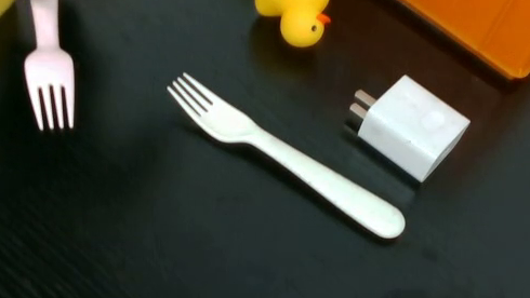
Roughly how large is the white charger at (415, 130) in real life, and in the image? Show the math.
Actual size ≈ 6.8 cm
Opposite edges: (362, 91), (448, 154)
Size in pixels = √((448 - 362)² + (154 - 91)²) = 107 px
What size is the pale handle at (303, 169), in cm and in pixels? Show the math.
Actual size ≈ 10.8 cm
Opposite edges: (251, 137), (402, 231)
Size in pixels = √((402 - 251)² + (231 - 137)²) = 178 px
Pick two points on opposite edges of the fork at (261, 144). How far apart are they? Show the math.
Actual size ≈ 16.7 cm
Opposite edges: (170, 86), (399, 233)
Size in pixels = √((399 - 170)² + (233 - 86)²) = 272 px
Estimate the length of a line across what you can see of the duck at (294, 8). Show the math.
Actual size ≈ 4.6 cm
Opposite edges: (256, 8), (325, 8)
Size in pixels = 325 - 256 = 69 px
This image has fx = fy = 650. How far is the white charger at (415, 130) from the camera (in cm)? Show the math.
Distance from the camera = focal length × actual size / size in pixels = 650 × 6.8 / 107 = 41.3 cm
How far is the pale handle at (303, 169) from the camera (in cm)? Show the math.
Distance from the camera = focal length × actual size / size in pixels = 650 × 10.8 / 178 = 39.4 cm
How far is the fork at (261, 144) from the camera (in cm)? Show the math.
Distance from the camera = focal length × actual size / size in pixels = 650 × 16.7 / 272 = 39.9 cm
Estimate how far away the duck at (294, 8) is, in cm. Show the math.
Distance from the camera = focal length × actual size / size in pixels = 650 × 4.6 / 69 = 43.3 cm
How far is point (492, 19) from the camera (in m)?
0.46
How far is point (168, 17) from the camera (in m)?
0.43
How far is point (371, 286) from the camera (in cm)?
36.9
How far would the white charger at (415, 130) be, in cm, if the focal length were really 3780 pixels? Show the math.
Distance from the camera = focal length × actual size / size in pixels = 3780 × 6.8 / 107 = 240.2 cm
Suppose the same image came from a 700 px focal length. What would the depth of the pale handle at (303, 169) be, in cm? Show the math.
Distance from the camera = focal length × actual size / size in pixels = 700 × 10.8 / 178 = 42.5 cm
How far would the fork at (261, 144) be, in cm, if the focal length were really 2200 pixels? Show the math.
Distance from the camera = focal length × actual size / size in pixels = 2200 × 16.7 / 272 = 135.1 cm
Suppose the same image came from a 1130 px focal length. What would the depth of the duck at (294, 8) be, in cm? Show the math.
Distance from the camera = focal length × actual size / size in pixels = 1130 × 4.6 / 69 = 75.3 cm
